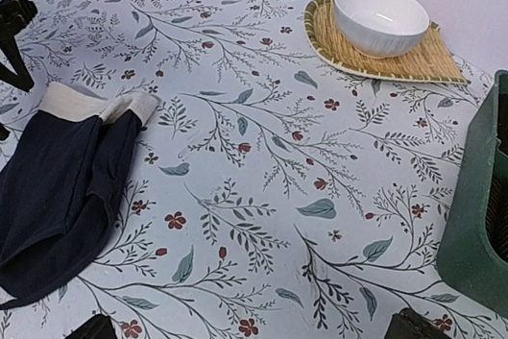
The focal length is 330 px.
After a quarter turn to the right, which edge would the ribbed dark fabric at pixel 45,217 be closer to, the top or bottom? top
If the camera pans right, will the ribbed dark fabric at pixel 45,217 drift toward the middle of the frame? no
